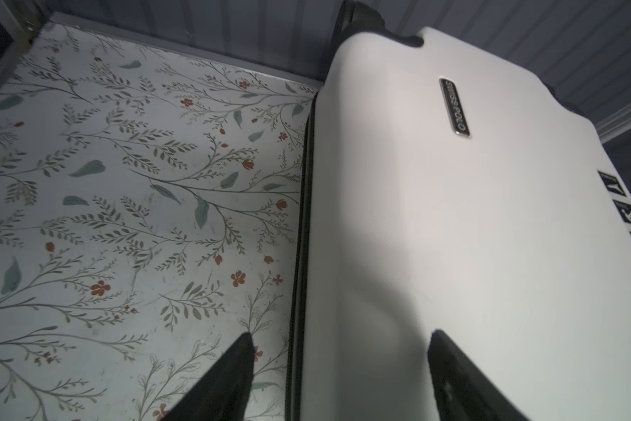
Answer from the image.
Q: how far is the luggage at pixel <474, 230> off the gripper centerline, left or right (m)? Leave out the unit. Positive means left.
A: -0.076
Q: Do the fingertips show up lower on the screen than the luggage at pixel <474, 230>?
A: yes
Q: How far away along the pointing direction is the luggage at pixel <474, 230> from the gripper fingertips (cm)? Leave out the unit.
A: 5.1
